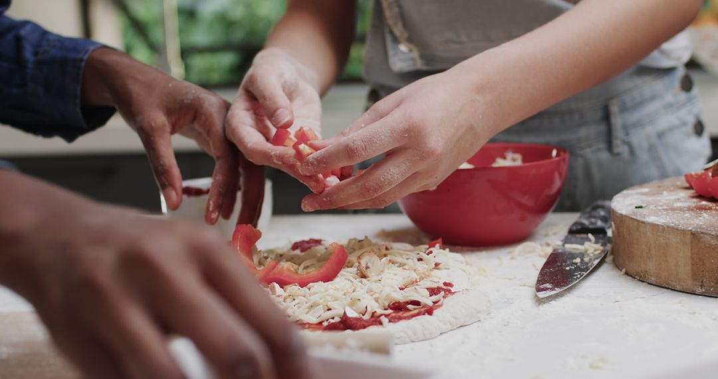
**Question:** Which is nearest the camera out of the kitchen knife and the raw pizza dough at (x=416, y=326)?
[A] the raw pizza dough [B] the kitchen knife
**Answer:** A

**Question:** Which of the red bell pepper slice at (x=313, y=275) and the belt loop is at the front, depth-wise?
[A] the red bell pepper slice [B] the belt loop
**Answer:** A

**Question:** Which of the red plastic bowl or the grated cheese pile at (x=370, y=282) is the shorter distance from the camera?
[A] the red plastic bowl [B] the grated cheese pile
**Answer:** B

